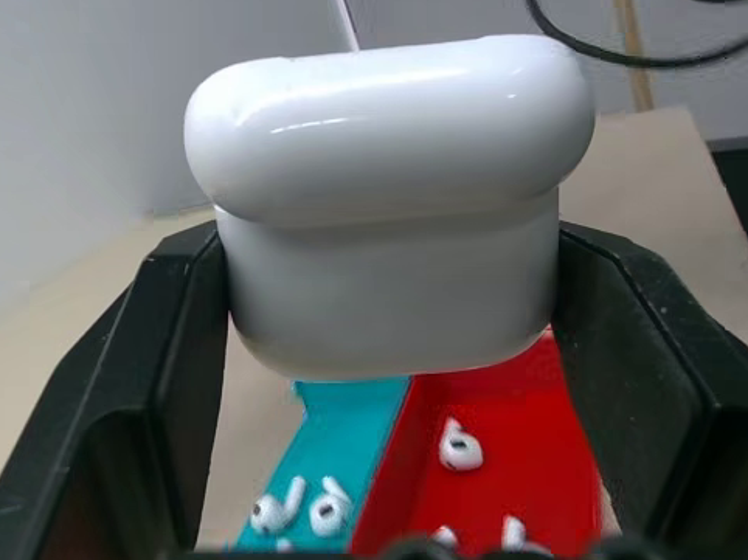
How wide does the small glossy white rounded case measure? About 0.047 meters.
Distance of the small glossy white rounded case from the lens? About 0.074 meters.
